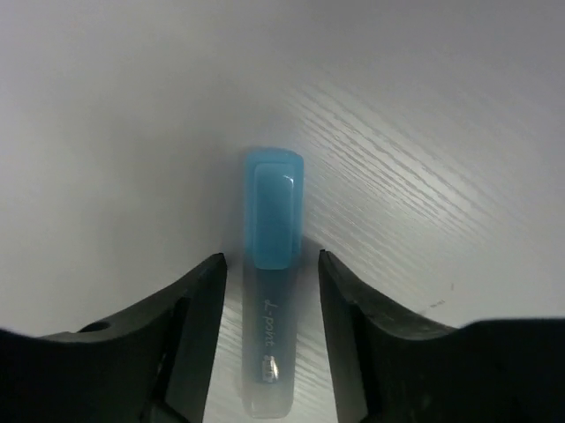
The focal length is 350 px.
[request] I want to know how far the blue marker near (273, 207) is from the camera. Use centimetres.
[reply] Somewhere near 13.5 cm.
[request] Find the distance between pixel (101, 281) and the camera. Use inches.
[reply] Around 5.9 in.
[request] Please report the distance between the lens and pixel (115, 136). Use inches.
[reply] Maybe 5.4 in.
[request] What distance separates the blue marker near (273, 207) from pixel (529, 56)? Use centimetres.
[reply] Best guess: 11.6 cm.
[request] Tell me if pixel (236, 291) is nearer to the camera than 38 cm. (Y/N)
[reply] Y
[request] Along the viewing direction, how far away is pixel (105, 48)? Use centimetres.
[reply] The camera is 13.0 cm from pixel (105, 48).
